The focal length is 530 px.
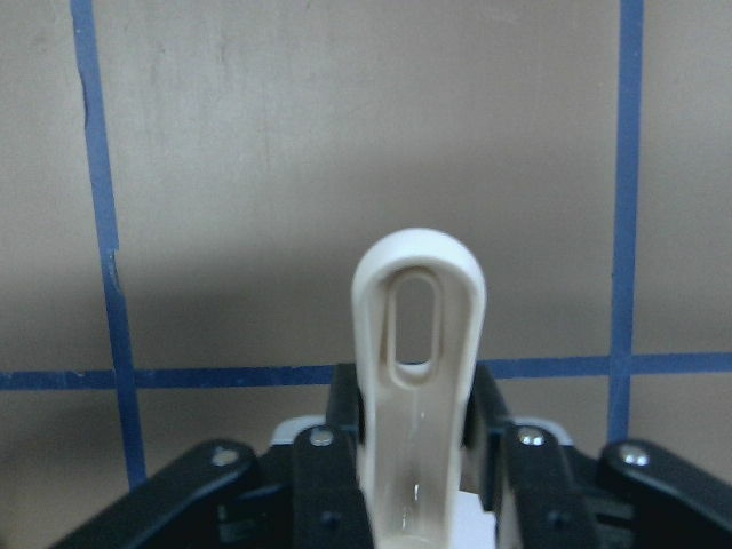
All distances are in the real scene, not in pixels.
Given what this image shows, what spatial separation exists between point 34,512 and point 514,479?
11.03 inches

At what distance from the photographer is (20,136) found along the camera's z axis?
0.252m

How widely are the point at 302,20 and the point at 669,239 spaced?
0.197m

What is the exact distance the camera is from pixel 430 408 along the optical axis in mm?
155

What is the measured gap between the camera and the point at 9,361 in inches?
10.45

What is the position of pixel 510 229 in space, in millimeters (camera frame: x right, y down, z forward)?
(66, -21, 249)

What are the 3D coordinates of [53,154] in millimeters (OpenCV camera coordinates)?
(-152, -56, 252)

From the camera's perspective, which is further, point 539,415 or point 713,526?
point 539,415

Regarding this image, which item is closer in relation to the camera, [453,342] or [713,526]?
[713,526]

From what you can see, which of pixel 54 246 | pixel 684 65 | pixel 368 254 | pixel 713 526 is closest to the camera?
pixel 713 526

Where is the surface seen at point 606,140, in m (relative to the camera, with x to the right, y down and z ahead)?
(0.107, -0.060, 0.240)

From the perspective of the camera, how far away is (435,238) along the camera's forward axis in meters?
0.133

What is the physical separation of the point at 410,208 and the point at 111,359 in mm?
166

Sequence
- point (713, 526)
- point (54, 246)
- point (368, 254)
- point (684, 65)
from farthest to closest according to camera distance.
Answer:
1. point (54, 246)
2. point (684, 65)
3. point (368, 254)
4. point (713, 526)

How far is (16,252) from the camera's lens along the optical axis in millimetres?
259

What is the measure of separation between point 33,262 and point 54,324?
0.032 metres

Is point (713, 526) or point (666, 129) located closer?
point (713, 526)

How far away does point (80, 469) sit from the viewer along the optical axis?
267 mm

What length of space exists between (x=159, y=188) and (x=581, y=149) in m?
0.197

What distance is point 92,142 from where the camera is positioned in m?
0.252

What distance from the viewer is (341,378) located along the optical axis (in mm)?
141

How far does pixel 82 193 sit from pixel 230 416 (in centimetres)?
13.0

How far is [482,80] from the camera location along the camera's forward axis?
238mm
